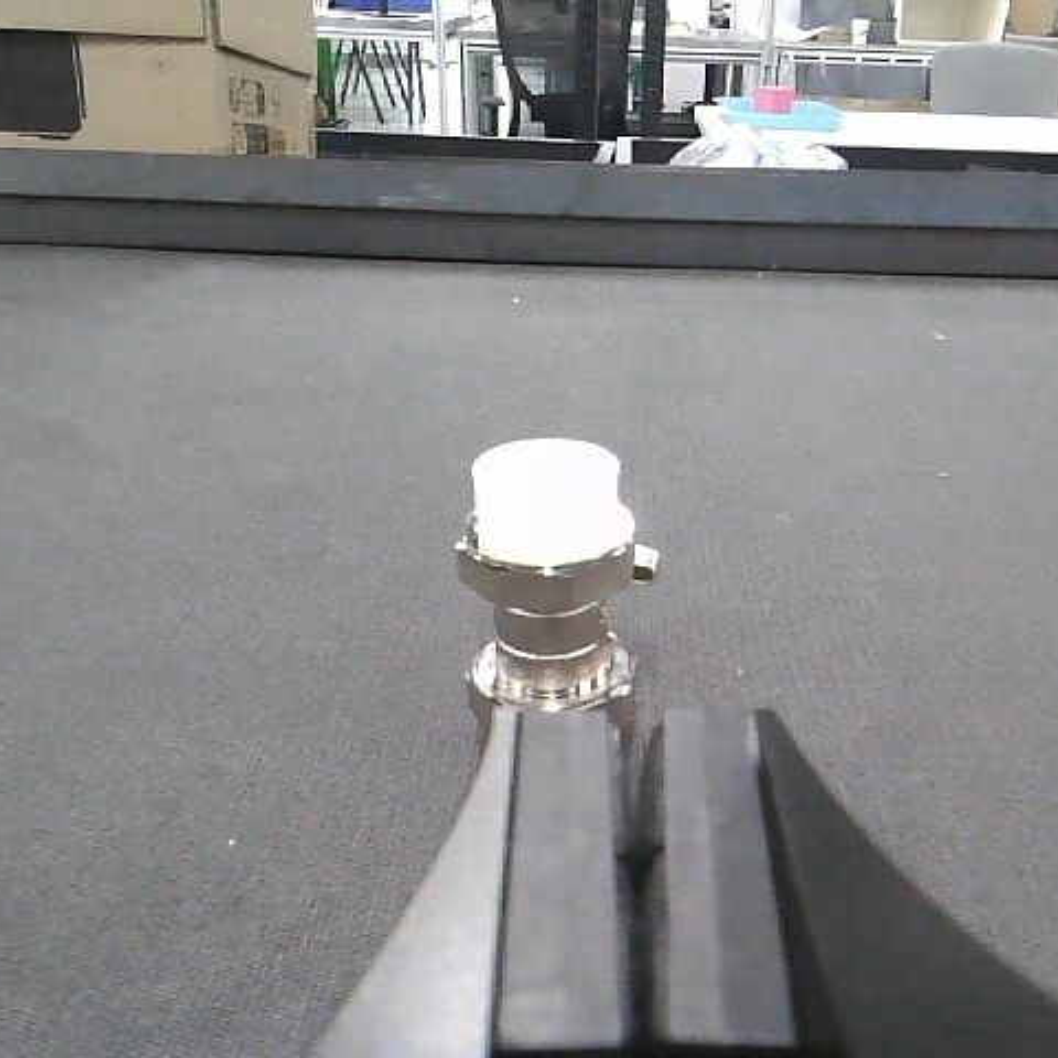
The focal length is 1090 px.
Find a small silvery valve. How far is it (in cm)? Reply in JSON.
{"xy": [549, 549], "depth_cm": 28.4}
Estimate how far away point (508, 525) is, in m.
0.283
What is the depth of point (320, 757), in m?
0.340
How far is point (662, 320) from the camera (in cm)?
77.3
